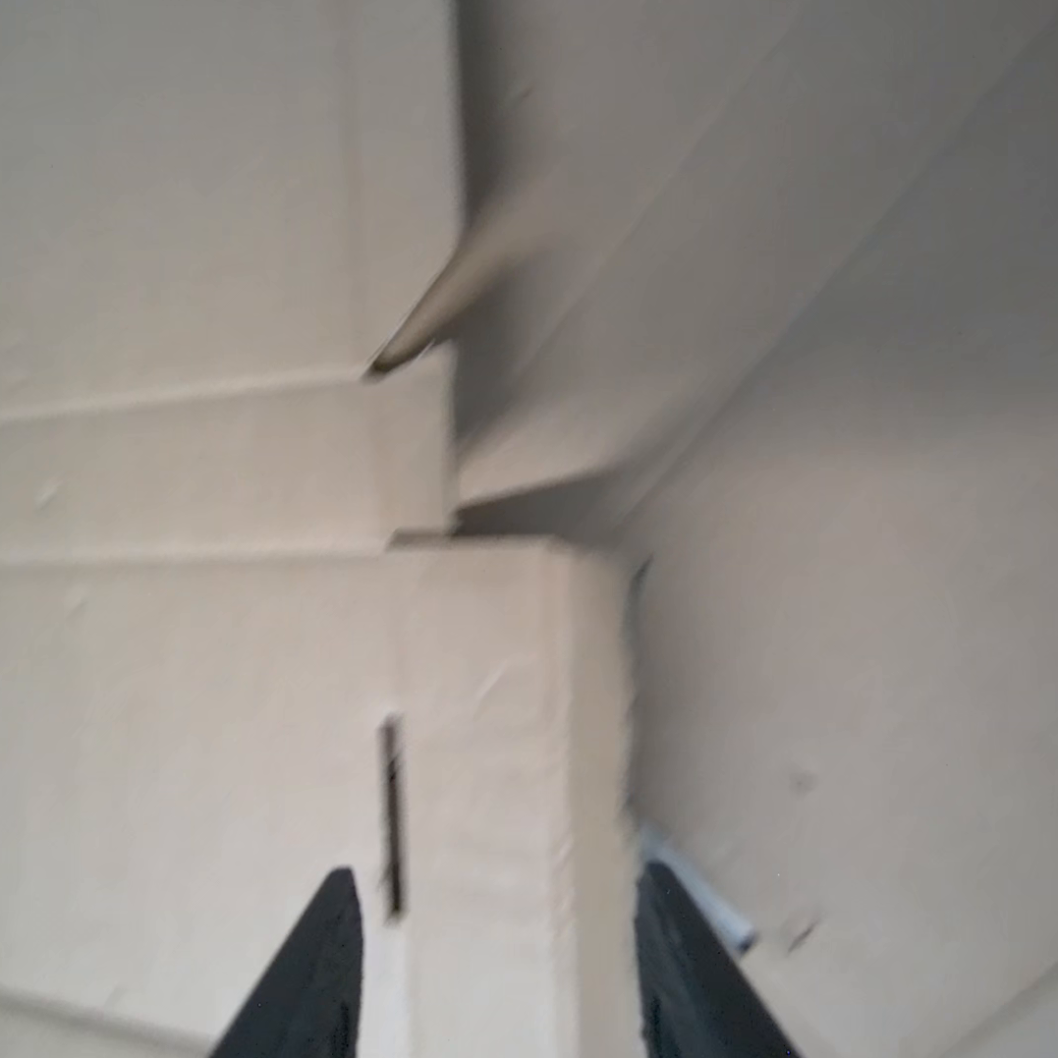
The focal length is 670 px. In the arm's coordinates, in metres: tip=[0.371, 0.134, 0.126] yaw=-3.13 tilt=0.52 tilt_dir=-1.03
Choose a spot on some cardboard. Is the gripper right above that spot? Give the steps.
Cardboard: at (37, 778)
Where the gripper would land: (587, 685)
Offset right in the image: about -0.219 m
Offset up in the image: about -0.049 m
Image right, in the arm's axes = (cos(yaw), sin(yaw)) = (cos(-3.13), sin(-3.13)) = (-1.000, -0.012)
Image up, in the arm's axes = (-sin(yaw), cos(yaw)) = (0.012, -1.000)
Move = offset right * image right + offset up * image up = -0.219 * (-1.000, -0.012) + (-0.049) * (0.012, -1.000) = (0.218, 0.052) m
New position = tip + move = (0.371, 0.134) + (0.218, 0.052) = (0.589, 0.186) m
Distance to move = sqrt(0.218^2 + 0.052^2) = 0.224 m
Lined up (within 0.02 m)? 0.224 >= 0.02, so no
